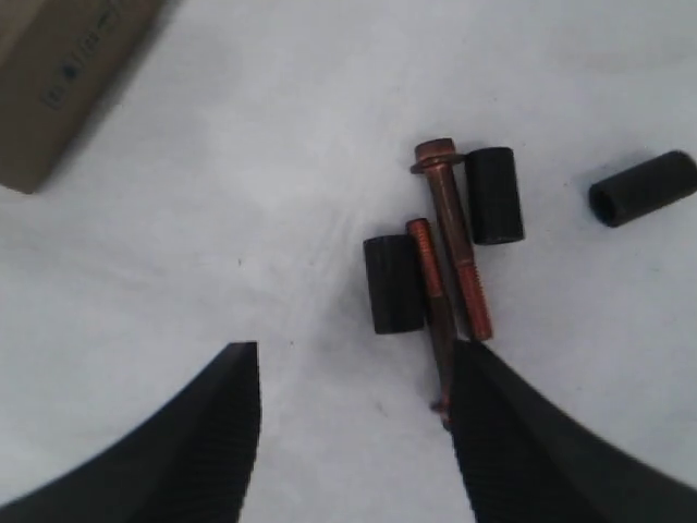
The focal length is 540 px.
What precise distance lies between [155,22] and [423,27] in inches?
4.18

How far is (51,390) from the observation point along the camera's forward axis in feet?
0.639

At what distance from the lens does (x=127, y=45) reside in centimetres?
20.2

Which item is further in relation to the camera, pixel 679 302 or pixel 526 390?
pixel 679 302

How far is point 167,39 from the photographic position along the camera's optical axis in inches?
8.40

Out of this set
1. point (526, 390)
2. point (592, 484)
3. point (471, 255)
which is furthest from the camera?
point (471, 255)

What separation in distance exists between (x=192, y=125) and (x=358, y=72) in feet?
0.225

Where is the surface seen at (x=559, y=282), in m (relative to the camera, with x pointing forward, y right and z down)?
(0.206, 0.080, 0.017)

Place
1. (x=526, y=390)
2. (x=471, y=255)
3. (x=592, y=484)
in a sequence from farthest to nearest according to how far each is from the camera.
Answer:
(x=471, y=255)
(x=526, y=390)
(x=592, y=484)

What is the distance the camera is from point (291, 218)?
0.675 ft

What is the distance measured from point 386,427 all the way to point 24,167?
0.515ft

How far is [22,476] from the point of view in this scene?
0.191 metres

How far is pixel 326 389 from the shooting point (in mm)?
198

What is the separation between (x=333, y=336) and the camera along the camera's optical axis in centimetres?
20.1

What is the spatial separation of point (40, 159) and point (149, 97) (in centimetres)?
4.5

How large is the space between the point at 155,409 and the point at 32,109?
0.360ft

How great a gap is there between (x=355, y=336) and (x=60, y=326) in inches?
4.24

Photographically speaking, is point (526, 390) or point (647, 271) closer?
point (526, 390)

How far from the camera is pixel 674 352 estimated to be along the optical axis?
204 mm

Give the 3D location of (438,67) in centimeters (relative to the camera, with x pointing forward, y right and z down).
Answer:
(21.6, 3.6, -6.8)

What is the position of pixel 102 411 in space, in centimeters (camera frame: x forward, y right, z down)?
(19.4, -8.8, 6.2)

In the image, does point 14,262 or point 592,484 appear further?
point 14,262

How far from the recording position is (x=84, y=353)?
0.197 metres
